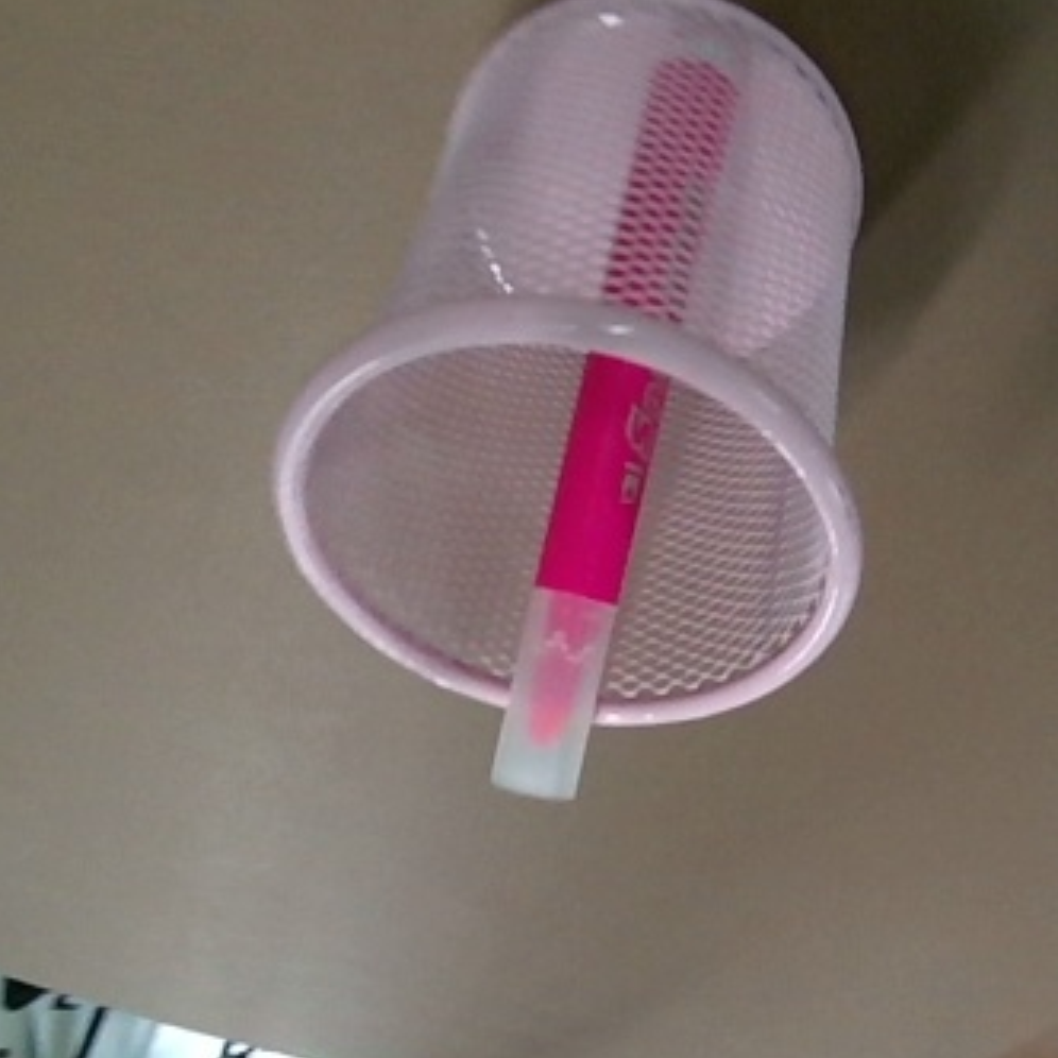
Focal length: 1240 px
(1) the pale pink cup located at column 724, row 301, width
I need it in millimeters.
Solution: 75
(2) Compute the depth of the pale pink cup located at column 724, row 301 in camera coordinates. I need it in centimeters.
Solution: 16.4
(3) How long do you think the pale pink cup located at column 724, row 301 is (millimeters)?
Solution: 120
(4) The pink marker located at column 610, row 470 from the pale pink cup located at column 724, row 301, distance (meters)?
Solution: 0.048
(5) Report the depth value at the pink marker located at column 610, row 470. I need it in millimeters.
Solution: 207
